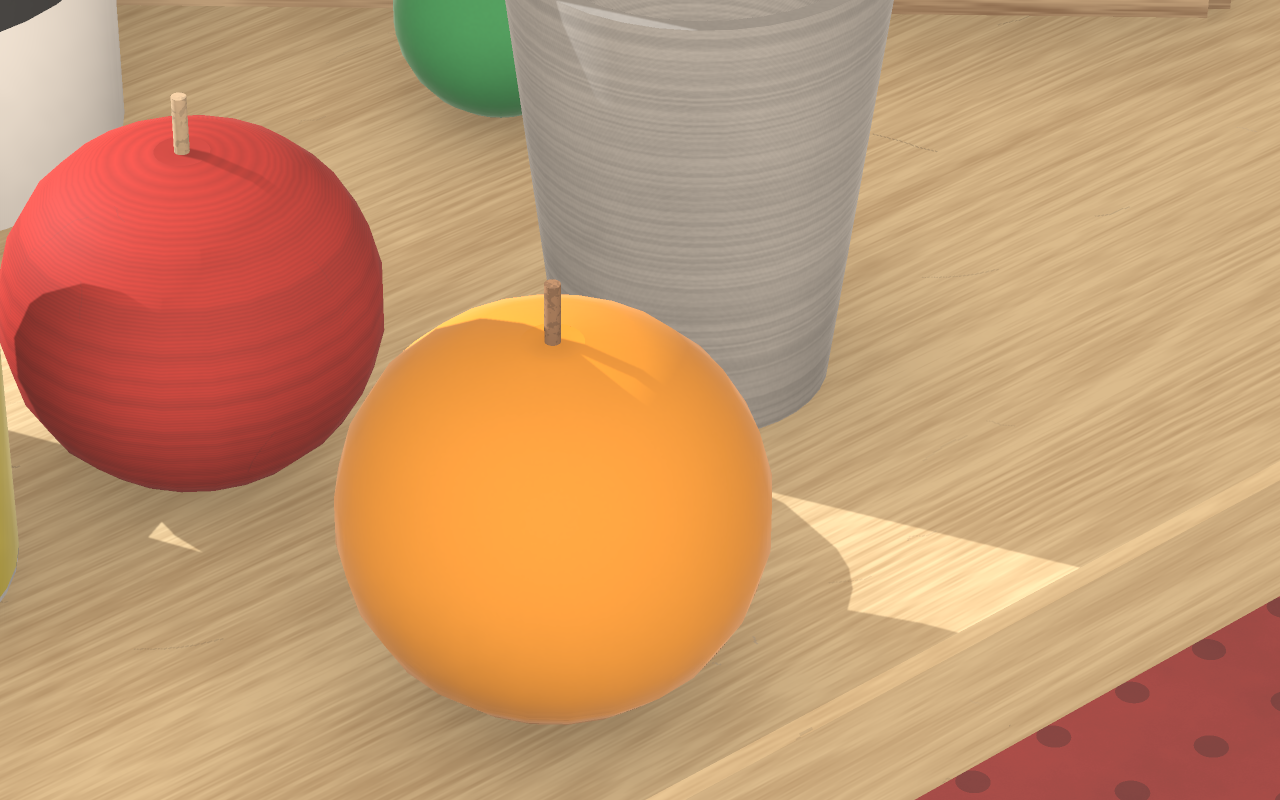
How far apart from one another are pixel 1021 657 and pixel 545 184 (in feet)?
0.360

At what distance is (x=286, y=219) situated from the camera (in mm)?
682

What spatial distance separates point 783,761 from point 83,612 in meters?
0.115

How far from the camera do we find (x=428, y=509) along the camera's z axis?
24.71 inches

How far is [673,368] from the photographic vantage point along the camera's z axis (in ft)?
2.099

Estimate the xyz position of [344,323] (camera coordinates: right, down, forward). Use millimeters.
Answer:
(-47, -12, 688)

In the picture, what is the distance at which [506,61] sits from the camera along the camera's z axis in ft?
2.578

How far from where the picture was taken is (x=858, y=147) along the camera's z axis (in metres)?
0.704

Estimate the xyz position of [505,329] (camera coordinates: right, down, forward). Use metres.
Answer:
(-0.020, -0.011, 0.642)

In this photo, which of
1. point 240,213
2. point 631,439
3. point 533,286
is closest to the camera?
point 631,439

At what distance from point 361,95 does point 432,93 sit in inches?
0.53

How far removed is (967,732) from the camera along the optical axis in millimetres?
692

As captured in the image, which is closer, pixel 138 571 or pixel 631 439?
pixel 631 439

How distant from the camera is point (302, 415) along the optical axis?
68.8 cm

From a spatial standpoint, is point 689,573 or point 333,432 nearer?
point 689,573

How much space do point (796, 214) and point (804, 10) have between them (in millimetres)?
40

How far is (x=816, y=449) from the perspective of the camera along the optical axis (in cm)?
72.2

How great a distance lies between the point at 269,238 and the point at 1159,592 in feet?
0.519

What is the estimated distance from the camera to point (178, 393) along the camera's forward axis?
26.65 inches

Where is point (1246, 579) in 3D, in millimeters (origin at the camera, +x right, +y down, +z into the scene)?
(102, 30, 726)

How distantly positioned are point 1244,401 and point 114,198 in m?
0.196

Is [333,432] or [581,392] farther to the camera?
[333,432]

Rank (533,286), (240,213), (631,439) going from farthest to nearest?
(533,286) > (240,213) > (631,439)
